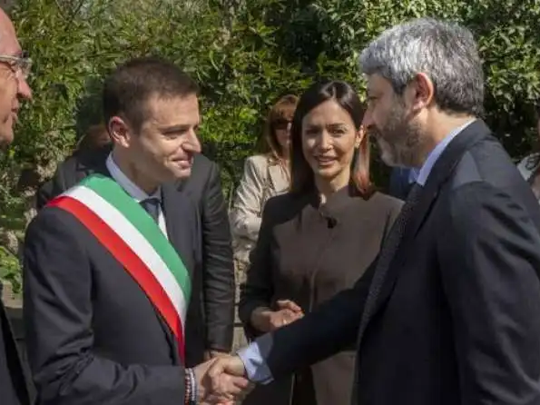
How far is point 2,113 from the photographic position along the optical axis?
2383 mm

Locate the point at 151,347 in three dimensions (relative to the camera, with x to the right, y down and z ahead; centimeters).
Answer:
(-33, 40, 296)

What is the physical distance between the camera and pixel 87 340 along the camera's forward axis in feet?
9.25

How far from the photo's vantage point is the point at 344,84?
416cm

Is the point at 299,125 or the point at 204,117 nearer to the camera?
the point at 299,125

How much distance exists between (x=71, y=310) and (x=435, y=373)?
931mm

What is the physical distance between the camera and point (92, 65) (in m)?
6.45

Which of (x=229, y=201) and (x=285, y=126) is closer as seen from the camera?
(x=285, y=126)

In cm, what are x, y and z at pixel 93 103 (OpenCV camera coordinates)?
(-104, -59, 638)

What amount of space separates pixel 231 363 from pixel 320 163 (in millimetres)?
1027

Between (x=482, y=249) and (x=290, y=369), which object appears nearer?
(x=482, y=249)

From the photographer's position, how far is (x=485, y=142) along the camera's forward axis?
2.72 meters

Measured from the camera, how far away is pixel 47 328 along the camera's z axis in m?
2.78

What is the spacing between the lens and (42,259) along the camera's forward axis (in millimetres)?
2795

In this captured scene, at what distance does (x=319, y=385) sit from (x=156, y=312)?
3.62ft

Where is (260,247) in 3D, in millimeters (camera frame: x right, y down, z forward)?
(-39, 174, 4208)

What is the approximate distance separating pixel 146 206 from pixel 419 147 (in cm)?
92

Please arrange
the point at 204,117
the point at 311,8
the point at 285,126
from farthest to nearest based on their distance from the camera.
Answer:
the point at 311,8 > the point at 204,117 > the point at 285,126

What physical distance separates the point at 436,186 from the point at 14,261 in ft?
10.5

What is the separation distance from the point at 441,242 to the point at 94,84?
13.6 ft

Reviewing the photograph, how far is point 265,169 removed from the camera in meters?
5.99

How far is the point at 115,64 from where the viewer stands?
21.8 ft

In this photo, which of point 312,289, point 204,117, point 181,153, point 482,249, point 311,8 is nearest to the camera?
point 482,249
